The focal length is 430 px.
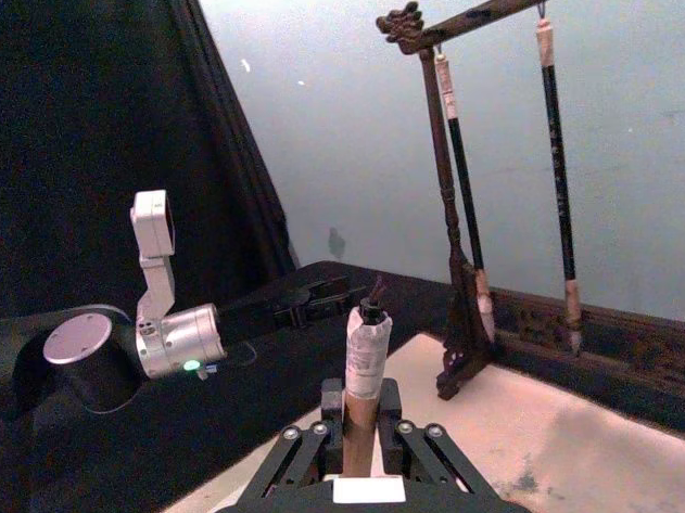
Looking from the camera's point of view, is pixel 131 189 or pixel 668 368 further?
pixel 131 189

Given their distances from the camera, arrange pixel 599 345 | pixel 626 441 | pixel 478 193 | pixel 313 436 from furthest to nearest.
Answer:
pixel 478 193, pixel 599 345, pixel 626 441, pixel 313 436

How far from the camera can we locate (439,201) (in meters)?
0.64

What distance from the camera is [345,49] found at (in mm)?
657

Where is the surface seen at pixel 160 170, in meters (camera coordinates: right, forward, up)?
(-0.392, 0.913, 0.185)

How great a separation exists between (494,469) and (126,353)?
33.6cm

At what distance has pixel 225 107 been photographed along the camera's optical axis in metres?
0.98

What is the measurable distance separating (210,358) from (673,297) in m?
0.47

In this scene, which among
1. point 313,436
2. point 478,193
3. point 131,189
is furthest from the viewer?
point 131,189

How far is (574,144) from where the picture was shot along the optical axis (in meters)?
0.45

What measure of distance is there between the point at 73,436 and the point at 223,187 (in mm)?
598

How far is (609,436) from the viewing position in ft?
1.12

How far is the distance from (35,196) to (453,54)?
2.480 ft

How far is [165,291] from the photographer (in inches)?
14.32

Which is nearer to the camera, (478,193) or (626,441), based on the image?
(626,441)

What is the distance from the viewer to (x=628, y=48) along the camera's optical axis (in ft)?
1.25

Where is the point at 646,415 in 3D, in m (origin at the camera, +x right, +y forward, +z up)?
(0.249, 0.349, -0.131)

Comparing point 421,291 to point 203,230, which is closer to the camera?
point 421,291

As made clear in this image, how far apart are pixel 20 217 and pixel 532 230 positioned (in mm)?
851

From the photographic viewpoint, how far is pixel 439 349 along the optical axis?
0.52 m

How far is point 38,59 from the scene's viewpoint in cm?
77.2

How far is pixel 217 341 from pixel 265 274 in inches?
26.39

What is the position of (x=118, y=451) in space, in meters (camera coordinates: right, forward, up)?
(-0.275, 0.519, -0.240)
